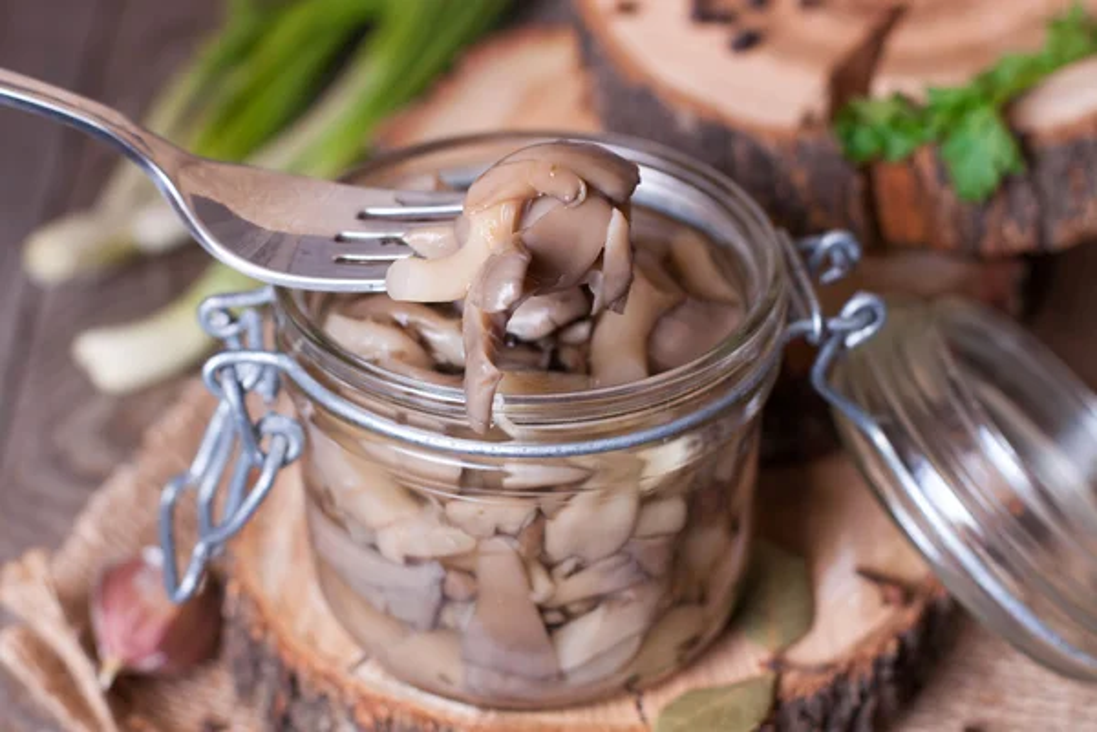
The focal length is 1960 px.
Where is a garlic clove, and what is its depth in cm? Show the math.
Location: (150, 621)
Opposite edges: (92, 606), (218, 637)
Apparent span = √((218 − 92)² + (637 − 606)²) = 130 px
Physical span ≈ 2.8 cm
Distance = focal length × physical span / apparent span = 1960 × 2.8 / 130 = 42.2 cm
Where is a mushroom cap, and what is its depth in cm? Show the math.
Location: (585, 165)
Opposite edges: (512, 152), (639, 182)
Apparent span = √((639 − 512)² + (182 − 152)²) = 130 px
Physical span ≈ 2.1 cm
Distance = focal length × physical span / apparent span = 1960 × 2.1 / 130 = 31.7 cm
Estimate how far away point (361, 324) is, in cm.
35.4
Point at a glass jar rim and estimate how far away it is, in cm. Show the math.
Location: (598, 398)
Opposite edges: (295, 332), (781, 269)
Apparent span = √((781 − 295)² + (332 − 269)²) = 490 px
Physical span ≈ 8.6 cm
Distance = focal length × physical span / apparent span = 1960 × 8.6 / 490 = 34.4 cm
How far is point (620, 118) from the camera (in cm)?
49.3
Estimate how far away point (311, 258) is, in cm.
34.5
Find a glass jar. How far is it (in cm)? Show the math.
Location: (534, 491)
Opposite edges: (167, 573), (874, 326)
Apparent span = √((874 − 167)² + (573 − 326)²) = 749 px
Physical span ≈ 13.4 cm
Distance = focal length × physical span / apparent span = 1960 × 13.4 / 749 = 35.1 cm
